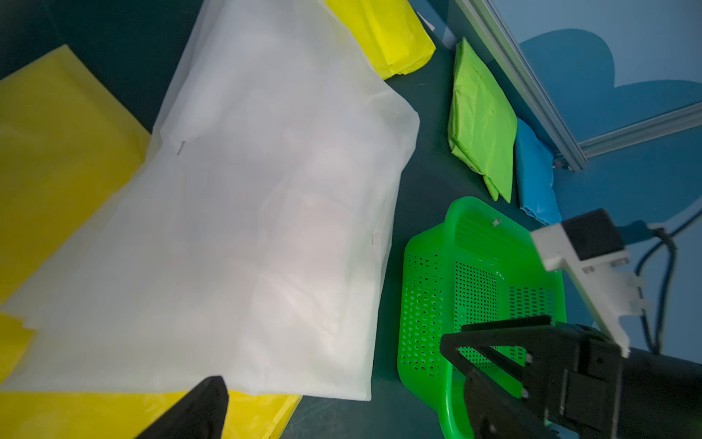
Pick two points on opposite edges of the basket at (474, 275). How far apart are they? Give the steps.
True span ~ 26.7 cm
Edges: (404, 385), (527, 230)
Span in the image = sqrt((527 - 404)**2 + (385 - 230)**2) = 198 px
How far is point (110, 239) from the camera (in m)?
0.144
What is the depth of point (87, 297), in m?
0.134
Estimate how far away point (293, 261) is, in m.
0.206
